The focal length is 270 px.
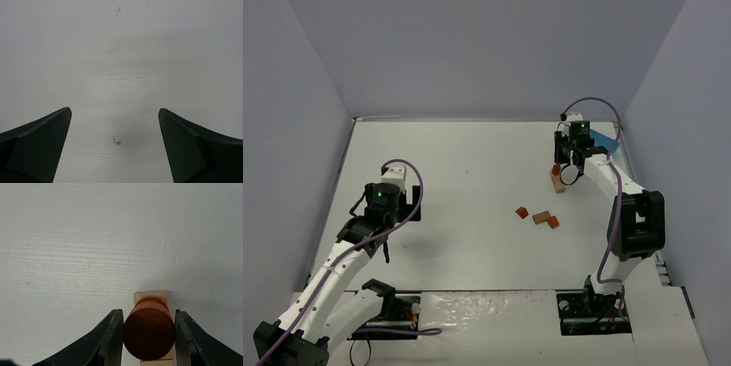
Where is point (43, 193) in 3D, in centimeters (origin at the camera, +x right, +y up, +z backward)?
(-7.7, 8.0, -27.6)

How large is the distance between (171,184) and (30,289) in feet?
0.57

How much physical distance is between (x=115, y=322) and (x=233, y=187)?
206 millimetres

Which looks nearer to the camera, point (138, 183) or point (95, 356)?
point (95, 356)

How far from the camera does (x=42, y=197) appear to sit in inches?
10.88

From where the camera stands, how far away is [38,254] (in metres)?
0.28

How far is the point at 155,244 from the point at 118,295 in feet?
0.20

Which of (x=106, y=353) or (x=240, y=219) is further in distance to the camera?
(x=240, y=219)

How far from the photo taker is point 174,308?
0.855ft

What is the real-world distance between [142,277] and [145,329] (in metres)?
0.13

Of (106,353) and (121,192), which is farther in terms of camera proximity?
(121,192)

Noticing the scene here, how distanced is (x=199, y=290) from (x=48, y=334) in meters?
0.15

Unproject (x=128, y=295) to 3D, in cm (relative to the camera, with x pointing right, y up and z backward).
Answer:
(0.7, -2.1, -26.6)

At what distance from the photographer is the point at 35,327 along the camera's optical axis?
27.4cm

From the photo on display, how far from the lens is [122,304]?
0.27 m

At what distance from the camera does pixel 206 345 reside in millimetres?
89

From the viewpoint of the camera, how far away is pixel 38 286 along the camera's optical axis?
275 millimetres

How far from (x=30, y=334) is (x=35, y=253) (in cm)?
7.9

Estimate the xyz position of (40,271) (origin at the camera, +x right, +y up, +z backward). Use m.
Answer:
(-0.079, 0.003, -0.275)

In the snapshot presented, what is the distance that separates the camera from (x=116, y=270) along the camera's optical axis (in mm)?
267

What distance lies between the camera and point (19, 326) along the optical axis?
0.905ft
